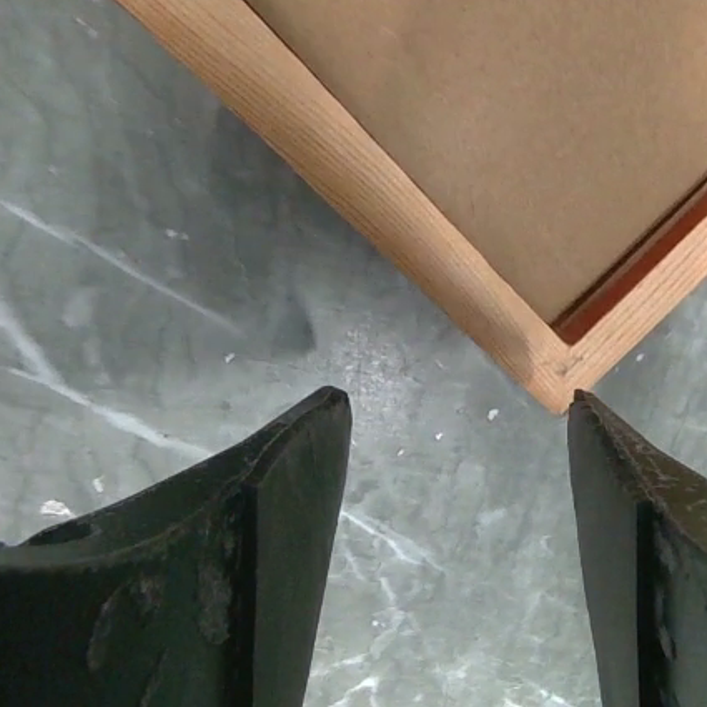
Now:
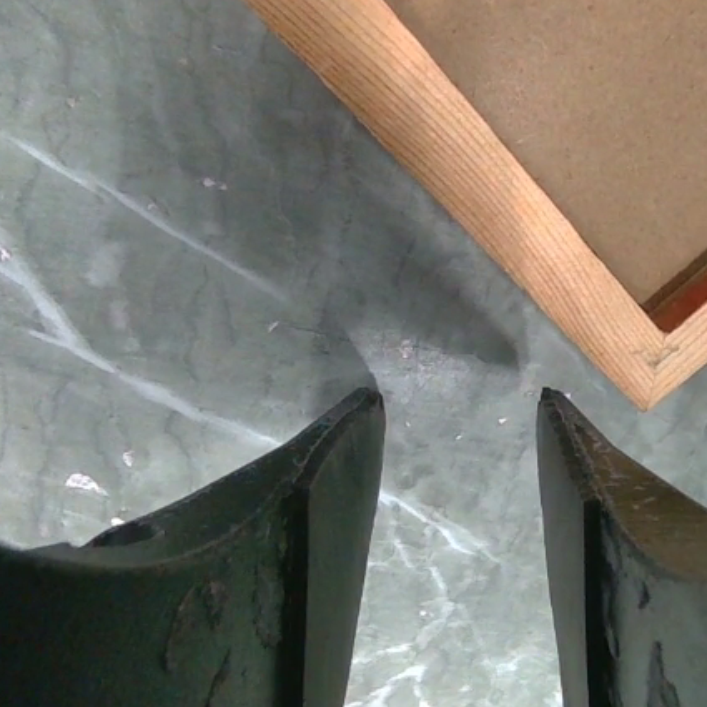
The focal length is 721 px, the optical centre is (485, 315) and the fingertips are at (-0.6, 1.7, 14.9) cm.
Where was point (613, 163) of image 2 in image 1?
[509, 197]
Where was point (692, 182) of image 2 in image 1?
[579, 211]
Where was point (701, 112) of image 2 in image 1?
[581, 151]
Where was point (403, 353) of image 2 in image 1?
[347, 378]
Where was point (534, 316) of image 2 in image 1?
[460, 342]
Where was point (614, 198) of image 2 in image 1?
[513, 227]
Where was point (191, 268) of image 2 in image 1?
[157, 309]
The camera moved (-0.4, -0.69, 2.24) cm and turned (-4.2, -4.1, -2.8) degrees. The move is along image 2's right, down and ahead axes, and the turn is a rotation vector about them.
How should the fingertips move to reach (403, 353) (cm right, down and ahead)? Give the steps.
Match in image 1: (347, 378)
Lens distortion: small
Without the rotation = (347, 378) rotated by (4.2, 4.1, 2.8) degrees = (399, 319)
Disparity in y = 319 - 353 = -34 px
Pixels from centre = 319 - 315 = 4 px
Depth = (focal length · move down - pixels from centre · move ahead) / disparity = (721 · (-0.69) - 4 · 2.24) / (-34) = (-497.49 - 8.96) / (-34) = -506.45 / (-34) = 14.9 cm
Right of the camera = (x - centre x) · depth / focal length = (403 - 485) · 14.9 / 721 = -1.7 cm
Down from the camera = (y - centre y) · depth / focal length = (353 - 315) · 14.9 / 721 = 0.8 cm
Offset = (right, down, depth) - fingertips = (-1.7, 0.8, 14.9) - (-0.6, 1.7, 14.9) = (-1.1, -0.9, 0.0) cm
Is that point where the fingertips would close? maybe
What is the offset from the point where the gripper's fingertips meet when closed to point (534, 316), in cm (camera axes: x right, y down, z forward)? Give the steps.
Match in image 1: (460, 342)
Lens distortion: small
Without the rotation = (460, 342) rotated by (4.2, 4.1, 2.8) degrees = (512, 289)
Disparity in y = 289 - 316 = -27 px
Pixels from centre = 289 - 315 = -26 px
Depth = (focal length · move down - pixels from centre · move ahead) / disparity = (721 · (-0.69) - (-26) · 2.24) / (-27) = (-497.49 - (-58.24)) / (-27) = -439.25 / (-27) = 16.3 cm
Right of the camera = (x - centre x) · depth / focal length = (534 - 485) · 16.3 / 721 = 1.1 cm
Down from the camera = (y - centre y) · depth / focal length = (316 - 315) · 16.3 / 721 = 0.0 cm
Offset = (right, down, depth) - fingertips = (1.1, 0.0, 16.3) - (-0.6, 1.7, 14.9) = (1.7, -1.7, 1.4) cm
Is that point where the fingertips would close? no
